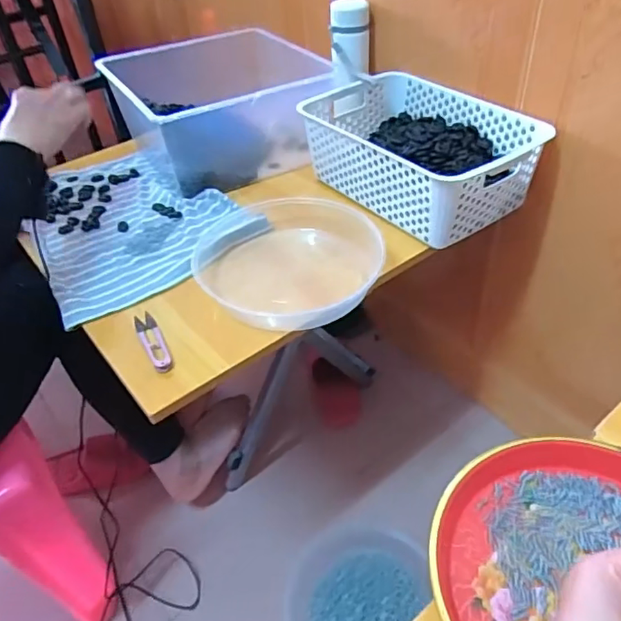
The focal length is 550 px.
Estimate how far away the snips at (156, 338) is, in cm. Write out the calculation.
Edge pixels: (144, 313), (169, 370)
Physical span ≈ 6.8 cm
Span in pixels = √((169 − 144)² + (370 − 313)²) = 62 px
Depth = focal length × physical span ÷ span in pixels = 550 × 6.8 ÷ 62 = 60.3 cm
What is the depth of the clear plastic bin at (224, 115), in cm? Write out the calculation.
Edge pixels: (126, 124), (349, 80)
Physical span ≈ 39.6 cm
Span in pixels = √((349 − 126)² + (124 − 80)²) = 227 px
Depth = focal length × physical span ÷ span in pixels = 550 × 39.6 ÷ 227 = 95.9 cm
